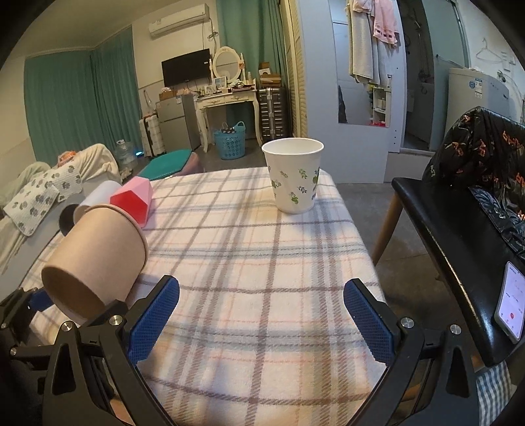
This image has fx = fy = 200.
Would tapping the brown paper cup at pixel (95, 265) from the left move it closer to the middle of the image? Yes.
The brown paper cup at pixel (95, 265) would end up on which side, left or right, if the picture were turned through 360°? Left.
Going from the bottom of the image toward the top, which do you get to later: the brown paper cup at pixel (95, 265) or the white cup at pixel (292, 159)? The white cup.
